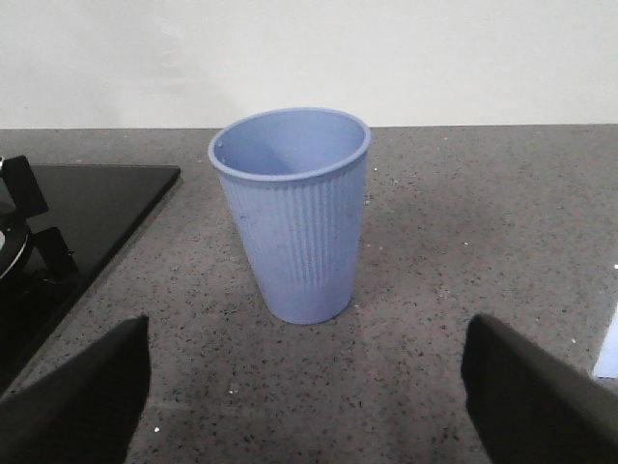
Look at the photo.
Judging from the image, the ribbed light blue cup is about 4.6 in long.
Measured from the camera, the ribbed light blue cup is 8.5 in away.
The picture puts the desk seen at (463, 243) at a depth of 12.9 in.
Measured across, the ribbed light blue cup comes to 2.6 in.
